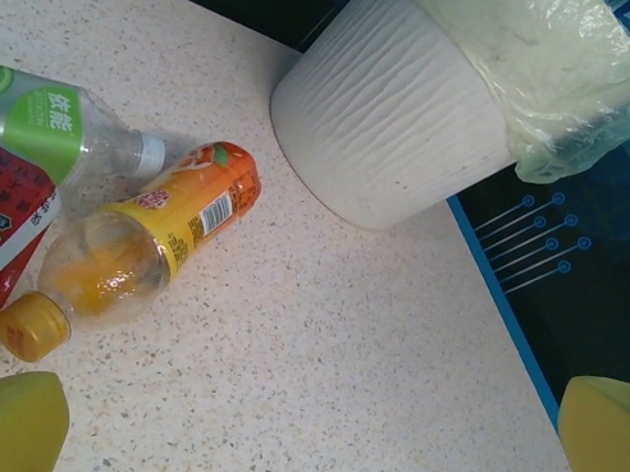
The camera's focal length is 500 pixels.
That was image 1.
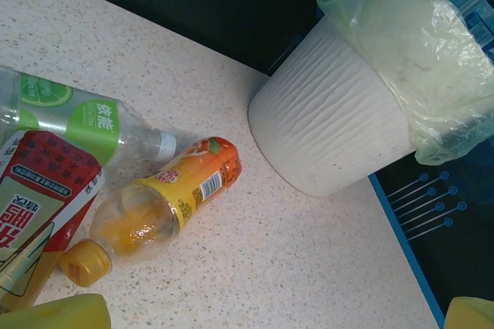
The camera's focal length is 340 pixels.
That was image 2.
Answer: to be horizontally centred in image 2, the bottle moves right.
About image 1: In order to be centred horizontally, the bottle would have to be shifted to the right.
